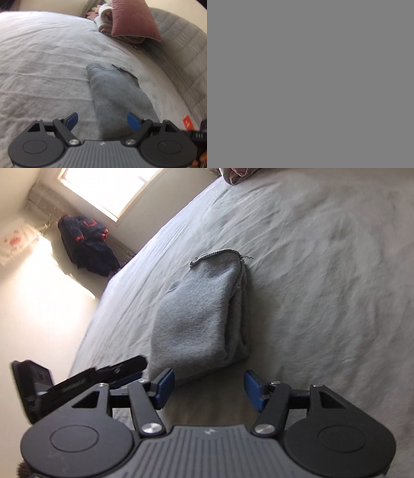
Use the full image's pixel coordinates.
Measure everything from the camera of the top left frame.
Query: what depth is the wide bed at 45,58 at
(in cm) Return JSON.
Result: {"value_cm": 24.9}
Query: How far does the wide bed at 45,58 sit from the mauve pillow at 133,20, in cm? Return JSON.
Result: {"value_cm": 65.7}
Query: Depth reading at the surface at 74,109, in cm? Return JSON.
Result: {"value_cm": 18.1}
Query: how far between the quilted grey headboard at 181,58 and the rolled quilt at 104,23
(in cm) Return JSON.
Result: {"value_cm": 73.0}
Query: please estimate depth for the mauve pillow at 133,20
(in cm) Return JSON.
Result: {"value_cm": 55.0}
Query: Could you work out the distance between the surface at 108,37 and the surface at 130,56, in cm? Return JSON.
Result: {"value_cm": 29.4}
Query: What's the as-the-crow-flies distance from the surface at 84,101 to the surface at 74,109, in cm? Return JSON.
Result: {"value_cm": 3.1}
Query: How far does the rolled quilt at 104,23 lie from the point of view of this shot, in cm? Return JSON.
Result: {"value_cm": 72.3}
